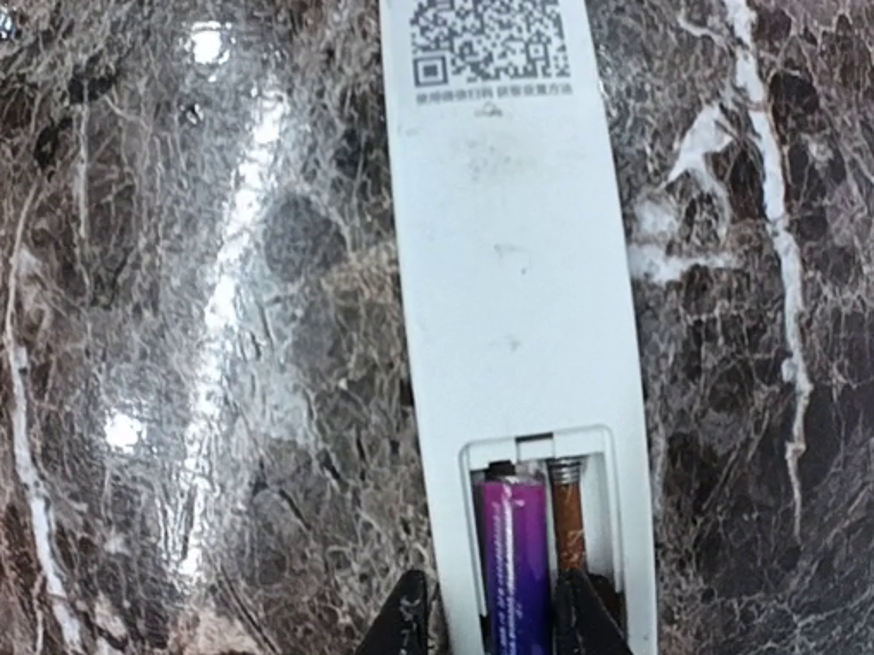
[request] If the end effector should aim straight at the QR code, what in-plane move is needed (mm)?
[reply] left by 1, up by 89
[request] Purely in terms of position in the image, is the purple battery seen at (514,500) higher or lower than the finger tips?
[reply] higher
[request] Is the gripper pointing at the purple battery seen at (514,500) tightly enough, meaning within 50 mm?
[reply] yes
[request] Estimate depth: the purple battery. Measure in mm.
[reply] 86
